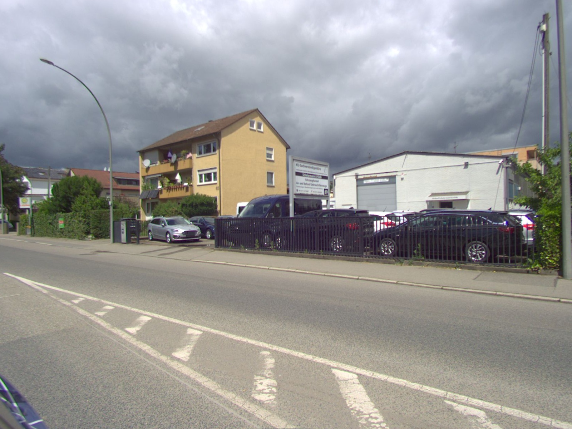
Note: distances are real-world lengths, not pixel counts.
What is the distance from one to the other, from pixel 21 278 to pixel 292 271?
7044 mm

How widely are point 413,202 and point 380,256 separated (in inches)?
855

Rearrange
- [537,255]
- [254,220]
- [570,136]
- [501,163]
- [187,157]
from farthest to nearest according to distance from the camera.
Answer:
[187,157]
[501,163]
[254,220]
[537,255]
[570,136]

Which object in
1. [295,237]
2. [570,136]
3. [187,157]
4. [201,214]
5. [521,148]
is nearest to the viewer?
[570,136]

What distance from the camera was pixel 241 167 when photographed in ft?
117

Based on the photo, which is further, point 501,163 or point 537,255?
point 501,163

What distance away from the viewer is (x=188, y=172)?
128 ft

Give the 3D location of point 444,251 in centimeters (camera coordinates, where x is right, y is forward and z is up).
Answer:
(467, 1045, -105)

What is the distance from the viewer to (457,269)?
9.28 m

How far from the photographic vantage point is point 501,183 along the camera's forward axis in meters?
26.6

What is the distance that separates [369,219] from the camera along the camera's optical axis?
11.2 meters

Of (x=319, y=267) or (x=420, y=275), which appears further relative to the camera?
(x=319, y=267)

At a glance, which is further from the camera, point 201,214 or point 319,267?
point 201,214

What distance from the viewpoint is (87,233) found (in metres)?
25.1

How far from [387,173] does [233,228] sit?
21022 mm

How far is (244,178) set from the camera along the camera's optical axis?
117 ft

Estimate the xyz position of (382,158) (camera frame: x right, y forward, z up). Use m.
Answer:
(8.85, 32.49, 4.95)

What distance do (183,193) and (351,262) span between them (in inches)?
1135

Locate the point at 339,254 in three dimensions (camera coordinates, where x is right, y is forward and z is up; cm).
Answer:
(177, 1177, -127)

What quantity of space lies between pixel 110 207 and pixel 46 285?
47.6 feet

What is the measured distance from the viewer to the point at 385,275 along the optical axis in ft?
29.6

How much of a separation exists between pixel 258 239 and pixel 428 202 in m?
19.8

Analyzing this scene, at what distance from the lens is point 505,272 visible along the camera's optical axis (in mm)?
8664
